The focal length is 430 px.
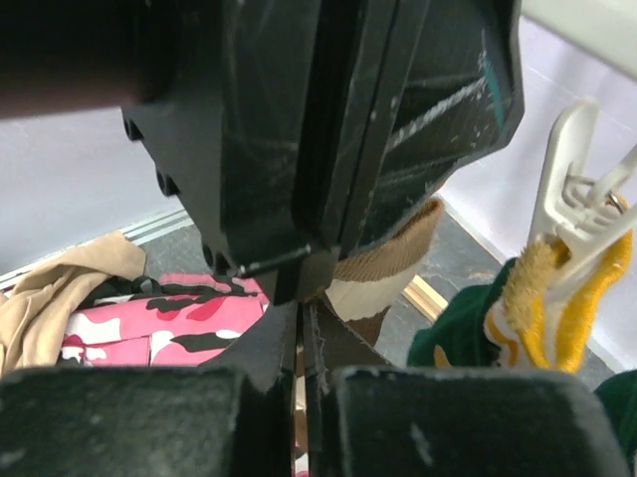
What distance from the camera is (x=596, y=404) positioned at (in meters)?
0.034

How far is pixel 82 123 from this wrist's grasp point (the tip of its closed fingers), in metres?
0.485

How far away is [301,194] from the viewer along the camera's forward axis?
69mm

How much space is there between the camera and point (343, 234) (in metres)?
0.075

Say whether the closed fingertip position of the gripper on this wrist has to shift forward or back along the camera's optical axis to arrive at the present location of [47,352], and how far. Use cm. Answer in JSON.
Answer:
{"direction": "forward", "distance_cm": 26.5}

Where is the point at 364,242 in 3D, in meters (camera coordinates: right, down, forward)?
(0.009, 0.001, 0.088)

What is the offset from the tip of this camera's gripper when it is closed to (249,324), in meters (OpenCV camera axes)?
(-0.072, 0.079, 0.329)

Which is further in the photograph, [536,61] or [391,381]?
[536,61]

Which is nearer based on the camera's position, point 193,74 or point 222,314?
point 193,74

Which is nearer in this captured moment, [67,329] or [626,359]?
[67,329]

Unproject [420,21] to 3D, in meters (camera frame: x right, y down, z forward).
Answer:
(0.013, -0.028, 0.055)

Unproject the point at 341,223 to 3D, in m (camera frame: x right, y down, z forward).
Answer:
(0.004, -0.003, 0.074)

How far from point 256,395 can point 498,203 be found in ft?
2.119

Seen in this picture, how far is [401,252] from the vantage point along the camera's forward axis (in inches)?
6.12

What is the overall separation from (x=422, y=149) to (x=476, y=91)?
0.019m

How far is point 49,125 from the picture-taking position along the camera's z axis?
0.492 metres

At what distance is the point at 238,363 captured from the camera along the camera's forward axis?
3.03 inches

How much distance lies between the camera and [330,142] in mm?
62

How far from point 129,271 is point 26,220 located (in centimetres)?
16.4

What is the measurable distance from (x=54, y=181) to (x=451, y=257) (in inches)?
21.63

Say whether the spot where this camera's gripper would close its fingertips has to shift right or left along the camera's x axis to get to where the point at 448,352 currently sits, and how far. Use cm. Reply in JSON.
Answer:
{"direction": "right", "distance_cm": 6.1}

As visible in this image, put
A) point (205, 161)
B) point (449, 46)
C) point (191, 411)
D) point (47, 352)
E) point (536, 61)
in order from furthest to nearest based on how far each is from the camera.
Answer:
1. point (536, 61)
2. point (47, 352)
3. point (449, 46)
4. point (205, 161)
5. point (191, 411)

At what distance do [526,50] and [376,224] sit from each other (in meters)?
0.535

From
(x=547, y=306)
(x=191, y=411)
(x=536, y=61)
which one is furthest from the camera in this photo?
(x=536, y=61)

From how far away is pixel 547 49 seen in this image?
0.495 m

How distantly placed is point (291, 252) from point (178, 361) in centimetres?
43.1

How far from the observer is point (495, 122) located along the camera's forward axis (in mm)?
112
